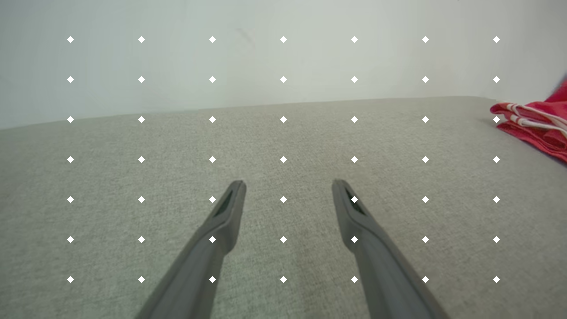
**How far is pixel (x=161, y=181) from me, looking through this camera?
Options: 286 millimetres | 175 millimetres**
175 millimetres

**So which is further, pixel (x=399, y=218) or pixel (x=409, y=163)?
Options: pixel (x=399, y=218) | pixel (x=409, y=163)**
pixel (x=409, y=163)

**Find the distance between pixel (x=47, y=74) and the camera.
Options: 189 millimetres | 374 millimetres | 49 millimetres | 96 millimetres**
374 millimetres

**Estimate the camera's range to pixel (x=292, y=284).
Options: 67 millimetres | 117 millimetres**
117 millimetres

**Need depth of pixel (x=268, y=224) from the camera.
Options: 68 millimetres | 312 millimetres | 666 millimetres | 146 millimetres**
146 millimetres

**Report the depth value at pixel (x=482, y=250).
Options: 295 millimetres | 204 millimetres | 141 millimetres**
141 millimetres

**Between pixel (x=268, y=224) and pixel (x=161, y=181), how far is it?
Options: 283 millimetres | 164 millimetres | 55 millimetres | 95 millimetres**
95 millimetres

